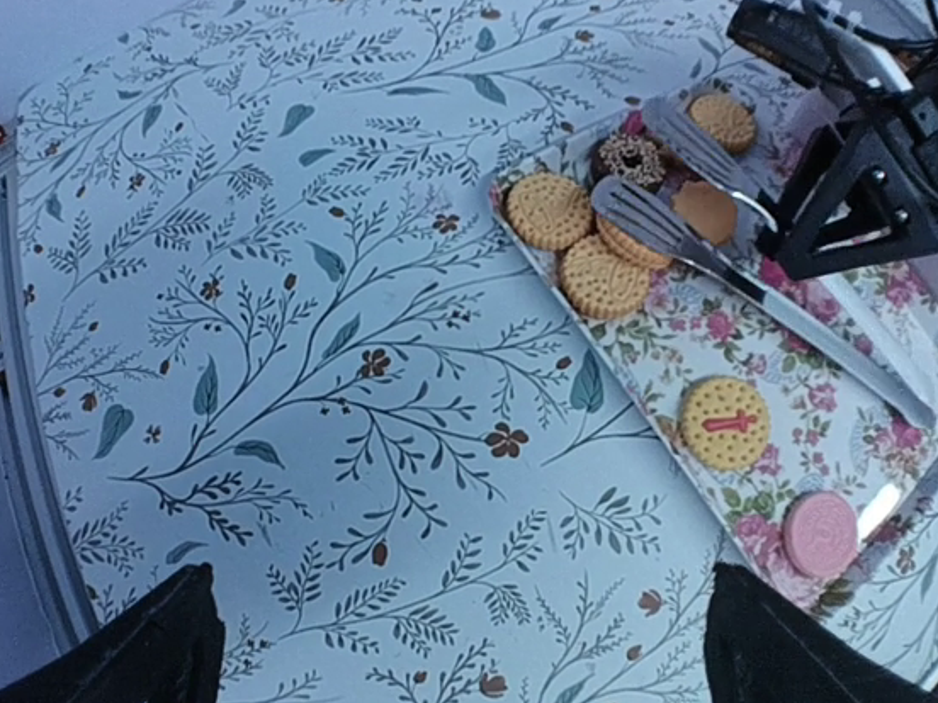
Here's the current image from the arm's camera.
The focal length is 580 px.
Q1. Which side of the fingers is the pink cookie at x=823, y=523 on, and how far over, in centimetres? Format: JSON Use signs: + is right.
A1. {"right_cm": 18.0}

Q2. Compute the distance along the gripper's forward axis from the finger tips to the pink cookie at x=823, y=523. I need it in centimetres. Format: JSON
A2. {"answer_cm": 10.8}

